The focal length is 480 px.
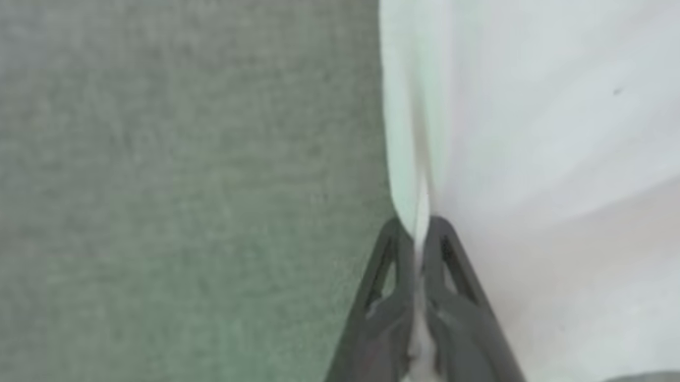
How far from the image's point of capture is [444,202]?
94 mm

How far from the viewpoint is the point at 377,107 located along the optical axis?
0.302 ft

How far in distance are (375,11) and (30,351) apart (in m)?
0.10

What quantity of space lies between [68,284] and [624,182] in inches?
4.57

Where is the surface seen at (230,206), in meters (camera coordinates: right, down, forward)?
(-0.021, 0.003, 0.100)

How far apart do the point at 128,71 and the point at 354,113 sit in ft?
0.14

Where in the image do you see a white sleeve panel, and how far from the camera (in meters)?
[641, 171], 0.092 meters

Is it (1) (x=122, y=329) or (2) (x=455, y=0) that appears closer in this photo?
(2) (x=455, y=0)

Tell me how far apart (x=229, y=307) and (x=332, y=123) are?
0.04m

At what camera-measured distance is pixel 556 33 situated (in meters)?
0.09

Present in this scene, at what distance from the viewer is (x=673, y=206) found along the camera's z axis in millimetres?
94

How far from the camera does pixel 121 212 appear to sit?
10.2 cm

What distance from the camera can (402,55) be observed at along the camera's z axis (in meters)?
0.09

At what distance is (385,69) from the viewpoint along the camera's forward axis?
0.09 metres

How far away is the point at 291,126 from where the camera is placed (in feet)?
0.31

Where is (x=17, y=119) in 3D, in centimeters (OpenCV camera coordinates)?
(-6.0, -1.4, 9.9)
